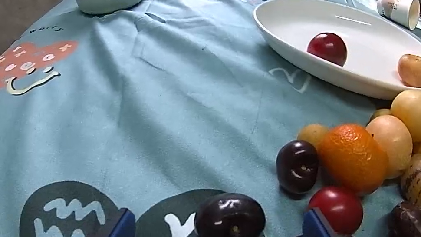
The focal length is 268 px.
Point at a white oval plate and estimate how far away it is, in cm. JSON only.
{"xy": [287, 22], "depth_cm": 34.0}
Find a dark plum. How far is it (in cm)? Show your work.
Pixel: (229, 222)
Edge pixels: (195, 230), (264, 214)
Size in pixels = √((264 - 195)² + (230 - 214)²) = 71 px
Real size ≈ 3.5 cm
Depth = focal length × real size / size in pixels = 268 × 3.5 / 71 = 13.2 cm
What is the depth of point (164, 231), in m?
0.14
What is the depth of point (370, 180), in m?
0.13
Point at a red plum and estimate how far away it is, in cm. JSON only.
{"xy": [326, 47], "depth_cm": 24.0}
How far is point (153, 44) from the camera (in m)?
0.29
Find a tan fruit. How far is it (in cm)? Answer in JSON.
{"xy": [415, 70], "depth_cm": 22.7}
